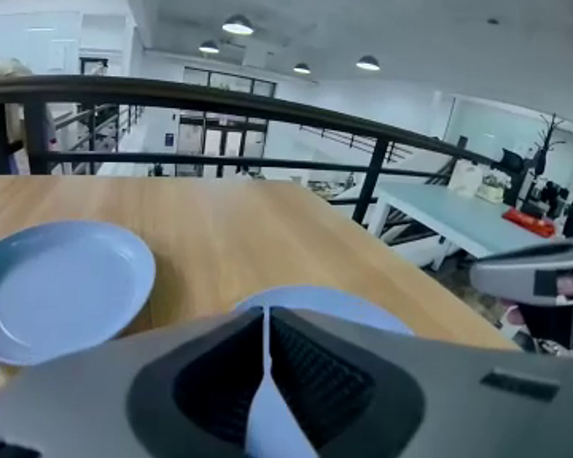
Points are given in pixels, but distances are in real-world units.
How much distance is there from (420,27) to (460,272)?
15.763 ft

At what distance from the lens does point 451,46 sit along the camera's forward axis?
3.50m

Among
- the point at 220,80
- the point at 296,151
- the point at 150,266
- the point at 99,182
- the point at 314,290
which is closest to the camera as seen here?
the point at 150,266

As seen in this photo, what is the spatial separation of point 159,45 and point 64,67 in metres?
2.68

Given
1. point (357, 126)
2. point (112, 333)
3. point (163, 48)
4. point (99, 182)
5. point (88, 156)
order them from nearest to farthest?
point (112, 333) → point (99, 182) → point (88, 156) → point (357, 126) → point (163, 48)

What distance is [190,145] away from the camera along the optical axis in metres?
6.24

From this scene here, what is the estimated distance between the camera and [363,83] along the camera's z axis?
18.299 ft

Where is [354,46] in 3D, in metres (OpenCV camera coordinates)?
(1.810, -4.462, 4.883)

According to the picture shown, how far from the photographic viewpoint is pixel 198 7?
353.6cm

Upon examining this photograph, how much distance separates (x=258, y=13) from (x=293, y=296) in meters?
5.87

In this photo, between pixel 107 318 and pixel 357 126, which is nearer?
pixel 107 318

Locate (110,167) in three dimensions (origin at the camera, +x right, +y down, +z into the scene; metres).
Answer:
(-1.752, -0.569, 1.969)

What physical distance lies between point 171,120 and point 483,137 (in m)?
7.64

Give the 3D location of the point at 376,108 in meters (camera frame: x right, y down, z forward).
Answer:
(2.355, -2.981, 5.479)

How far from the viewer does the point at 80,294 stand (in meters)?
0.23

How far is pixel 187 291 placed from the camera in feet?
0.97

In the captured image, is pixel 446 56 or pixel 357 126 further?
pixel 446 56

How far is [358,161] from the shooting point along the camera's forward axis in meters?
5.97

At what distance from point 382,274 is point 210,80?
701.0 centimetres

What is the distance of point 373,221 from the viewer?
112.8 centimetres

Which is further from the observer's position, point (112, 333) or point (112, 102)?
point (112, 102)

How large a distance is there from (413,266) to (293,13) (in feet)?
18.42

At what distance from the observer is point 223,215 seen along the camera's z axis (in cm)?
49.4
